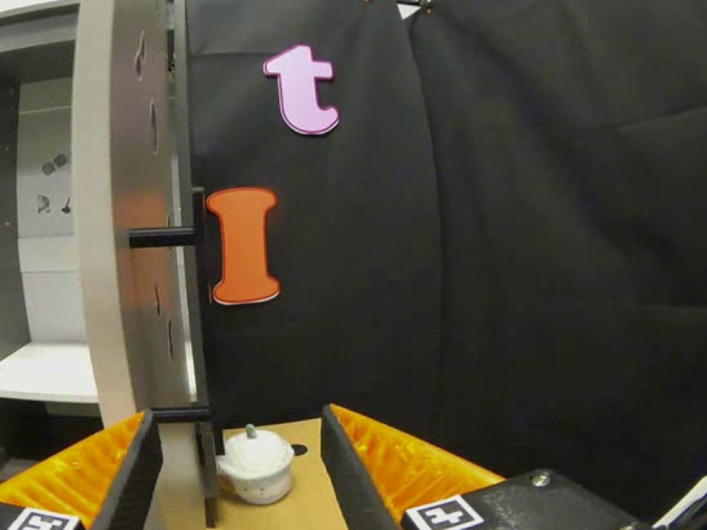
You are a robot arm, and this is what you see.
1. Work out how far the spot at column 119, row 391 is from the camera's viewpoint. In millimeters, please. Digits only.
134
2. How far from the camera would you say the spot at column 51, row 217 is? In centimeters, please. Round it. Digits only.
60
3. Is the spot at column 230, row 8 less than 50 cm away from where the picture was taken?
no
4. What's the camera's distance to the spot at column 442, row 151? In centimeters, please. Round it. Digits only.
110
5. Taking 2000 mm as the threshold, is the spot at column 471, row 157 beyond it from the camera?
no
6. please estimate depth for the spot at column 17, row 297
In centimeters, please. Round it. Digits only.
57
